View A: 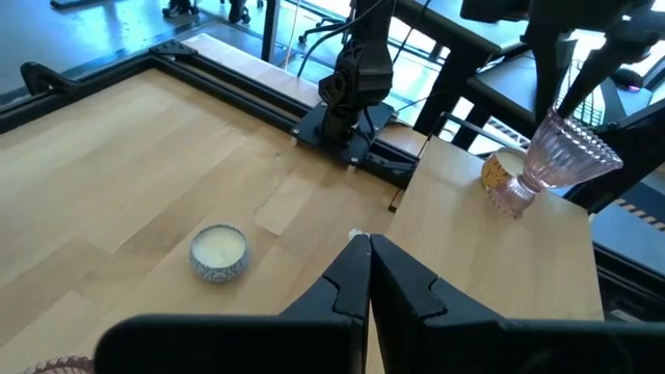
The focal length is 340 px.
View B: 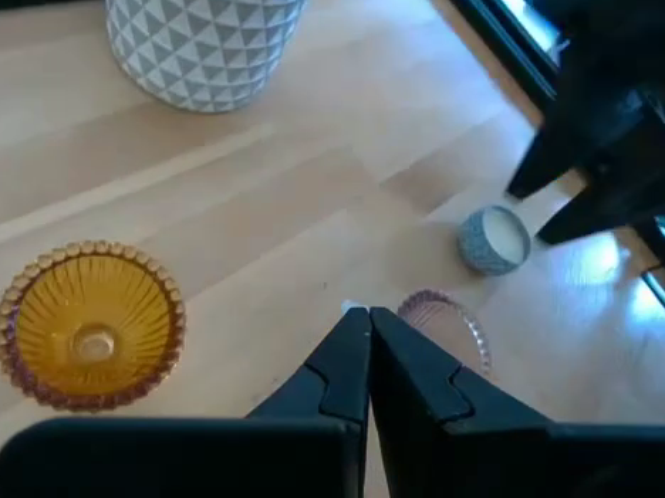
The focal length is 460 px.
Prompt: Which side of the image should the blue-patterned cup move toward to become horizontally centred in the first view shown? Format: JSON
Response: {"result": "right"}

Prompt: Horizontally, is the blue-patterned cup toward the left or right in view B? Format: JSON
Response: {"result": "right"}

